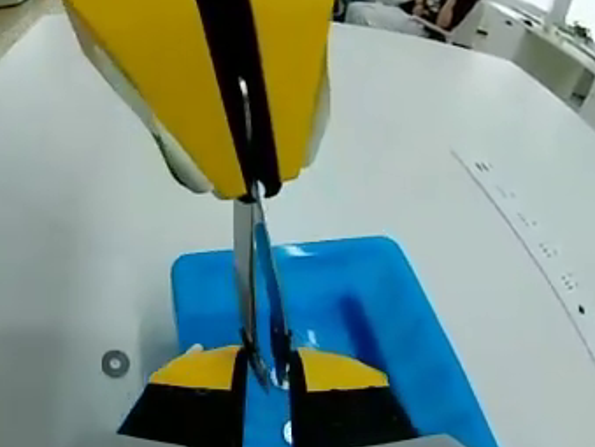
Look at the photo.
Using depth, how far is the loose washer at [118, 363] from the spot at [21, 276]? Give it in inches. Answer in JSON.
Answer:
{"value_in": 3.5}
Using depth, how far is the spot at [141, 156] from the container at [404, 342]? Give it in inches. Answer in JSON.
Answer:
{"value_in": 9.6}
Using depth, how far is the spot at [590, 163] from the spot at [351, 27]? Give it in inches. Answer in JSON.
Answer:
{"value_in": 21.7}
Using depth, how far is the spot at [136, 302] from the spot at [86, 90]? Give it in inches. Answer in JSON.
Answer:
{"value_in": 10.9}
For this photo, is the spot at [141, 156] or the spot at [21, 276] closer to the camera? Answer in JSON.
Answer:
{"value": "spot at [21, 276]"}
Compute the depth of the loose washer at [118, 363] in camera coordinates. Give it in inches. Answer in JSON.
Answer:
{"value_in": 6.8}
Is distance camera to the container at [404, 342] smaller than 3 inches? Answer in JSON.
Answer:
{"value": false}
